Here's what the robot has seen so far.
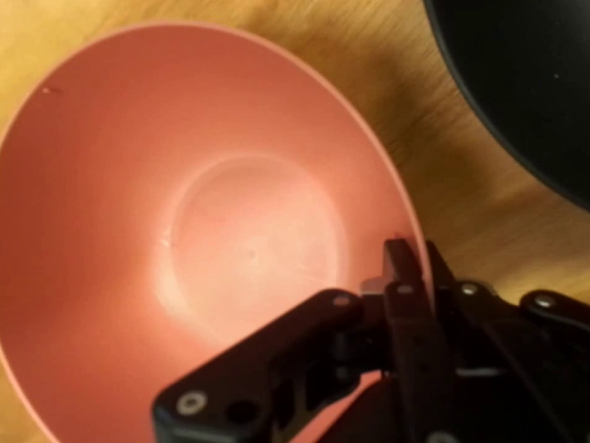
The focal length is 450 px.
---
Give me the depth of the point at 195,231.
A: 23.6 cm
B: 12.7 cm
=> A
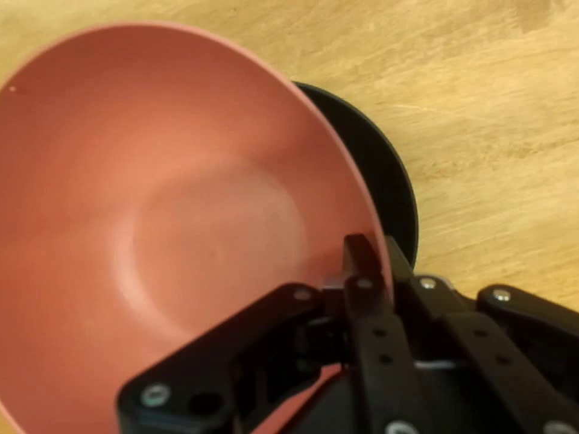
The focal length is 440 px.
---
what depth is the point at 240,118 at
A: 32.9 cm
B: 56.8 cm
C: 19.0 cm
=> C
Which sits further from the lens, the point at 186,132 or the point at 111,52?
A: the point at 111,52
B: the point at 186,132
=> B
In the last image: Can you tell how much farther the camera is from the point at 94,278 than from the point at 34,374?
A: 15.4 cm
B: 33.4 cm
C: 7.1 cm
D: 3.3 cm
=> D
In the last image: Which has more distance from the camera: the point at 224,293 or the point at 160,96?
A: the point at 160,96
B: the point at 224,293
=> B
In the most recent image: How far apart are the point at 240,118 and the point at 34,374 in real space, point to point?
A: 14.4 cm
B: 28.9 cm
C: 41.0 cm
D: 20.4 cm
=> A
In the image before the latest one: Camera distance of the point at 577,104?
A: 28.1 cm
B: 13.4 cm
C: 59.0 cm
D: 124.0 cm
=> B
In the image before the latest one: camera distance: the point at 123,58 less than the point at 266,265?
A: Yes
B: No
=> A
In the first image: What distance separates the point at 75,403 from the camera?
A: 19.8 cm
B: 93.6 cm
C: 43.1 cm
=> A
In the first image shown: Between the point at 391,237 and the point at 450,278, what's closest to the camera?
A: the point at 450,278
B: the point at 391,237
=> A
